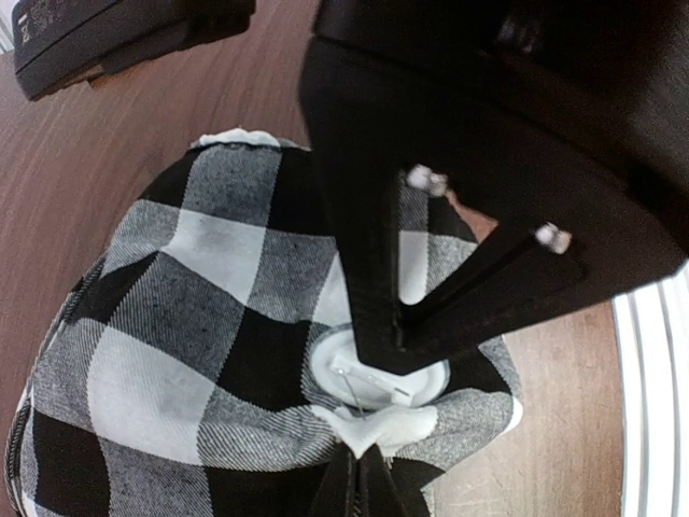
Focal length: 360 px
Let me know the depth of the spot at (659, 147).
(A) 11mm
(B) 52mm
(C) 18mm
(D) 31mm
(D)
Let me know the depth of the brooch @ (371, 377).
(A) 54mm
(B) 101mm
(B)
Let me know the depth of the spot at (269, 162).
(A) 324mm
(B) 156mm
(B)
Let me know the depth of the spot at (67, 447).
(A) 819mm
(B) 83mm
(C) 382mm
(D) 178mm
(B)
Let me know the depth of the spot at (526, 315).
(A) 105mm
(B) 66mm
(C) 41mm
(B)
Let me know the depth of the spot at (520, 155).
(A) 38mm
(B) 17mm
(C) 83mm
(A)
